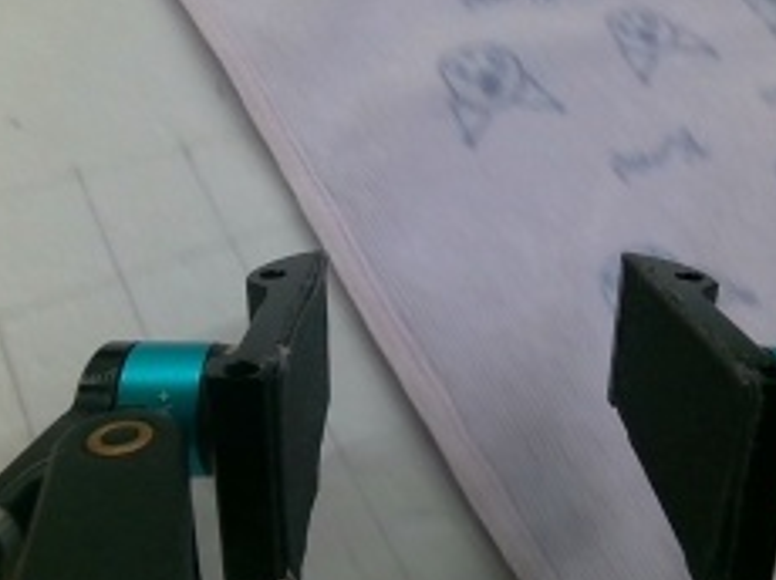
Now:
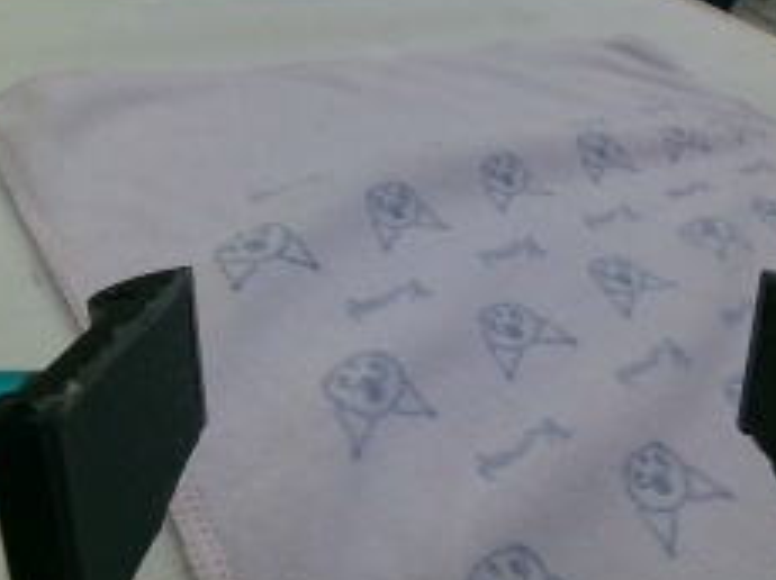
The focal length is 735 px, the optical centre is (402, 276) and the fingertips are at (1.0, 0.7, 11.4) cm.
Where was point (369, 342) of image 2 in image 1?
[485, 33]
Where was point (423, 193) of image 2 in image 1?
out of view
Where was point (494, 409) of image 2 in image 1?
[626, 110]
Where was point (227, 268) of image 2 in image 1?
out of view
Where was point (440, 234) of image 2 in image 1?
out of view
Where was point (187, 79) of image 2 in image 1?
out of view
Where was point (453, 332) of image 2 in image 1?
[580, 32]
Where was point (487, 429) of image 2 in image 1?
[614, 130]
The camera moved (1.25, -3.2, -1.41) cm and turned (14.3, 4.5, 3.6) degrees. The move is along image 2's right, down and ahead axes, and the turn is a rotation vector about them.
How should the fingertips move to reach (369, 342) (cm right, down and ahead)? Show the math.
Match in image 1: (485, 33)
Lens distortion: small
Corrected for the turn = (485, 33) rotated by (-14.3, -4.5, -3.6) degrees = (415, 223)
Parallax in y = 223 - 342 = -119 px
Pixels from centre = 223 - 276 = -53 px
Depth = (focal length × move down - pixels from centre × move ahead) / parallax = (735 × (-3.2) - (-53) × (-1.41)) / (-119) = (-2352 - 74.73) / (-119) = -2426.73 / (-119) = 20.4 cm
Right of the camera = (x - centre x) × depth / focal length = (369 - 402) × 20.4 / 735 = -0.9 cm
Down from the camera = (y - centre y) × depth / focal length = (342 - 276) × 20.4 / 735 = 1.8 cm
Offset = (right, down, depth) - fingertips = (-0.9, 1.8, 20.4) - (1.0, 0.7, 11.4) = (-1.9, 1.1, 9.0) cm
Between the fingers? no
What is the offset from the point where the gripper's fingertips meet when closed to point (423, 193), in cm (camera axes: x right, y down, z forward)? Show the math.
Match in image 1: out of view, so can't triangulate
Estimated depth ≈ 26.5 cm
Right of the camera = (x - centre x) × depth / focal length = (423 - 402) × 26.5 / 735 = 0.8 cm
Down from the camera = (y - centre y) × depth / focal length = (193 - 276) × 26.5 / 735 = -3.0 cm
Offset = (right, down, depth) - fingertips = (0.8, -3.0, 26.5) - (1.0, 0.7, 11.4) = (-0.2, -3.7, 15.1) cm
Between the fingers? no
